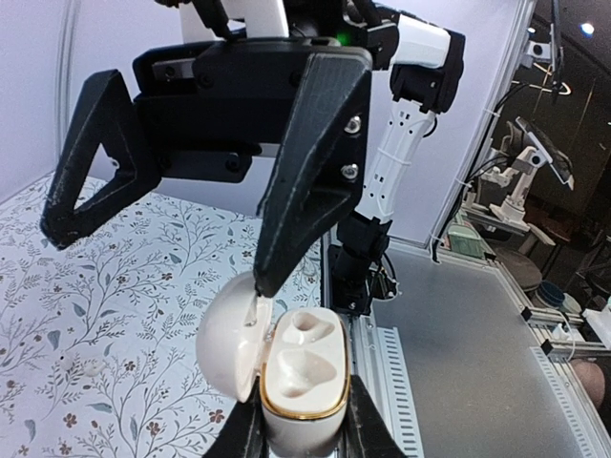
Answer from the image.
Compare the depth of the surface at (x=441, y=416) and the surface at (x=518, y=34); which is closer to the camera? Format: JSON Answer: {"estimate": "surface at (x=441, y=416)"}
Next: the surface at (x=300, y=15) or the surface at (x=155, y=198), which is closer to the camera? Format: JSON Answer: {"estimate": "surface at (x=300, y=15)"}
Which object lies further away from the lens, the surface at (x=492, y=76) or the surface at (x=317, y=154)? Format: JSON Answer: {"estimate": "surface at (x=492, y=76)"}
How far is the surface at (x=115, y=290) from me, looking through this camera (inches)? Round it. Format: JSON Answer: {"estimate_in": 17}
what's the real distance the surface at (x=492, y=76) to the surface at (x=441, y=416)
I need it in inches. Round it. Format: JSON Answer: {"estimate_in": 27}
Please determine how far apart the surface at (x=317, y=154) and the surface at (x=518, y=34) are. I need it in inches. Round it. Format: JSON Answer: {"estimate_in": 30}
